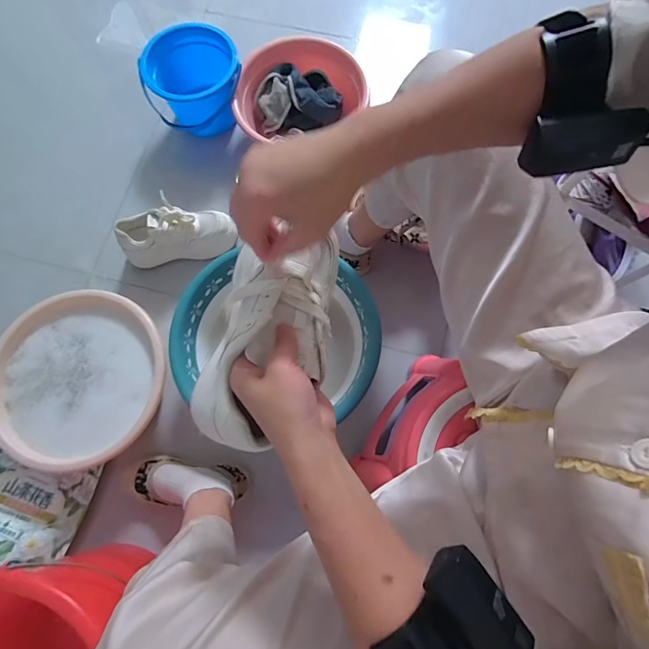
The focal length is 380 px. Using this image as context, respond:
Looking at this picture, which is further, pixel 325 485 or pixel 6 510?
pixel 6 510

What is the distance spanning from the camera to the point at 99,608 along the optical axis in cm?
46.5

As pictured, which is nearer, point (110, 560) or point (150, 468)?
point (110, 560)

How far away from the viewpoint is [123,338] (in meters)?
0.743

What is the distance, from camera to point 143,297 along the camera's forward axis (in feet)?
2.820

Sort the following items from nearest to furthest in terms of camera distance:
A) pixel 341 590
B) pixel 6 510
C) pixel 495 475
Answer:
pixel 341 590, pixel 495 475, pixel 6 510

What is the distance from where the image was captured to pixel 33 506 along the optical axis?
2.375 ft

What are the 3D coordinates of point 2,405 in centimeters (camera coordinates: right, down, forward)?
(-59.5, 15.1, 71.6)

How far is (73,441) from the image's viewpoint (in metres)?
0.688

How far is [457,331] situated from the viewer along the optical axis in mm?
501

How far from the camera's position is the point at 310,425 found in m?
0.276

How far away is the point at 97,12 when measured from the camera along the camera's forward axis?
51.15 inches

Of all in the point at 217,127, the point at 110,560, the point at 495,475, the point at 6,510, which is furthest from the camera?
the point at 217,127

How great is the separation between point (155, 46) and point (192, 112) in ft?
0.504

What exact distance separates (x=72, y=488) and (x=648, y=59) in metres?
0.970

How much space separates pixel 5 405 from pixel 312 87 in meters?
0.928

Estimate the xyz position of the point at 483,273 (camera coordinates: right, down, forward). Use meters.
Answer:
(0.180, -0.058, 0.434)

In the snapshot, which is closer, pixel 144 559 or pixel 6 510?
pixel 144 559

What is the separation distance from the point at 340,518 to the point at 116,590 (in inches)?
17.49

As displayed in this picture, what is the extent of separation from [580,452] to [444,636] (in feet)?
0.458

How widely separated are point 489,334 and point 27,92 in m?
1.601

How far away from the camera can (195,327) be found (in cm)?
72.9

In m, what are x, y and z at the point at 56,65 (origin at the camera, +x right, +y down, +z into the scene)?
(-0.880, -0.851, 1.287)
